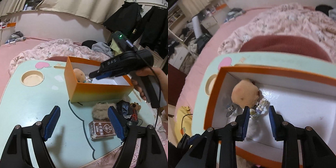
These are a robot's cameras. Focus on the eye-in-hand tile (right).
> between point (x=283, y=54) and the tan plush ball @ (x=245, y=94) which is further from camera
Point (x=283, y=54), I'd say.
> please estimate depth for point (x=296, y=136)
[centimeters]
About 5.0 cm.
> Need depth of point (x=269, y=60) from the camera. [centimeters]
Its depth is about 18.6 cm.
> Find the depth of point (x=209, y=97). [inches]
Approximately 5.4 in.
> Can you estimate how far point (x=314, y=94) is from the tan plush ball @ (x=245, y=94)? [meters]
approx 0.139 m
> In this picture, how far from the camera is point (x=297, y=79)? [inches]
Close to 4.3 in.
